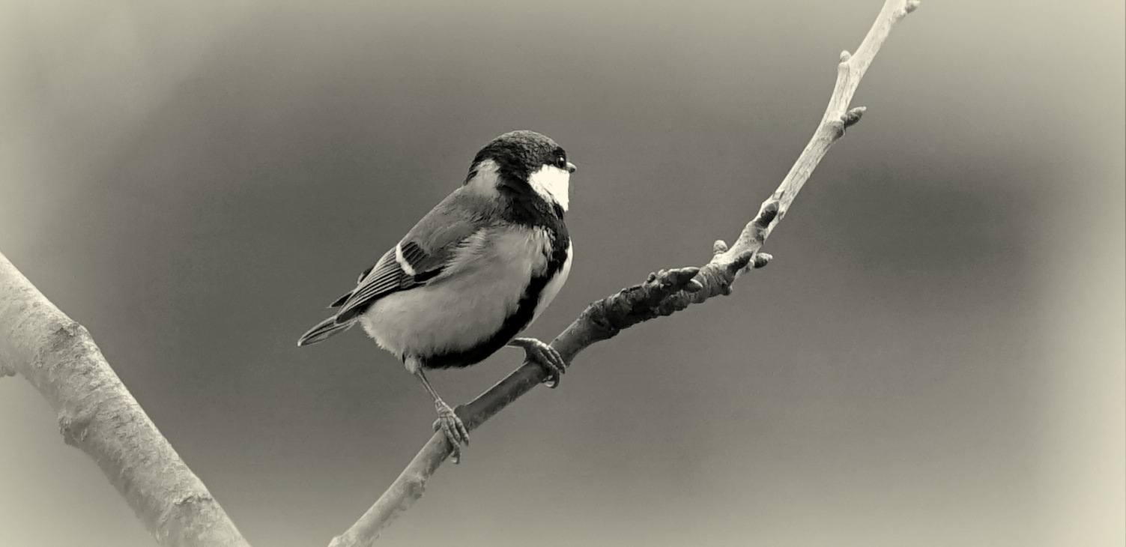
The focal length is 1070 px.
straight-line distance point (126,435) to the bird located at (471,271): 12 cm
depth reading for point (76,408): 29 cm
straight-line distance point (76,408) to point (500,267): 13 cm
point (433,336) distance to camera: 35 cm
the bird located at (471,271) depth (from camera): 35 cm
